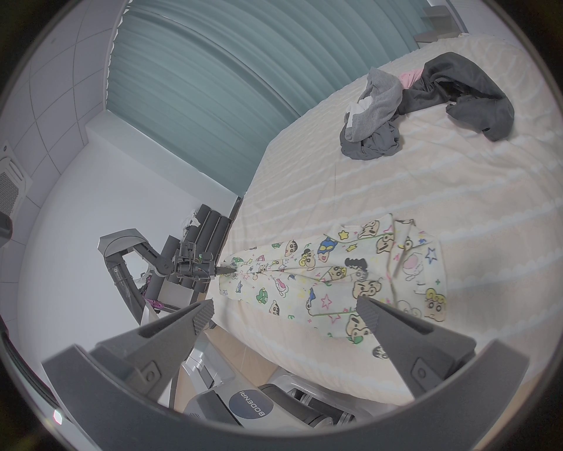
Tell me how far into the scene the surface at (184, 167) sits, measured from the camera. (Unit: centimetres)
200.0 centimetres
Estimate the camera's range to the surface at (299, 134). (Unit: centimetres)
88.8 centimetres
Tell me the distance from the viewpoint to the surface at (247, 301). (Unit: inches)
17.1 inches
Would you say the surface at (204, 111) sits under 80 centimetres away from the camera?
No
